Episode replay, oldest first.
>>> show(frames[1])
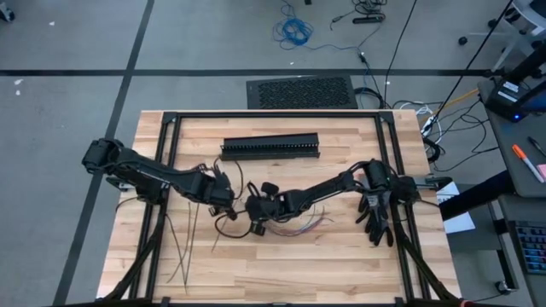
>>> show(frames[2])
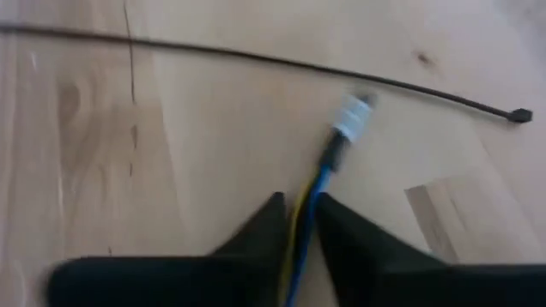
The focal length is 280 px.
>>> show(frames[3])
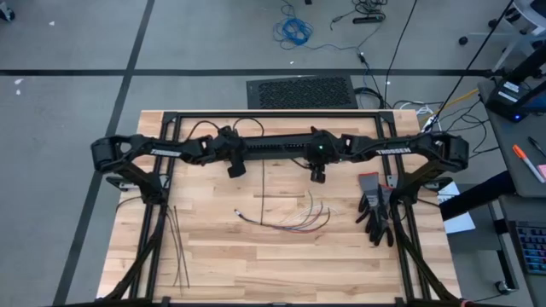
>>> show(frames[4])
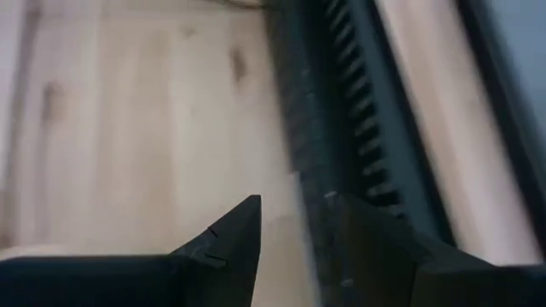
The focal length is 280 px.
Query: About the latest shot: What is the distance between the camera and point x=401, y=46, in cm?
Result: about 24.6cm
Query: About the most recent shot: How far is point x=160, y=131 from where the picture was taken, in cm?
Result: about 17.8cm
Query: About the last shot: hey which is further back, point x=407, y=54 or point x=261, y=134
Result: point x=407, y=54
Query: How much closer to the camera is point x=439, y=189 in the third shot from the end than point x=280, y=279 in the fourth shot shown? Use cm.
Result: 8.2cm
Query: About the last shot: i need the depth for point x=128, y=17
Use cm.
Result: about 19.6cm
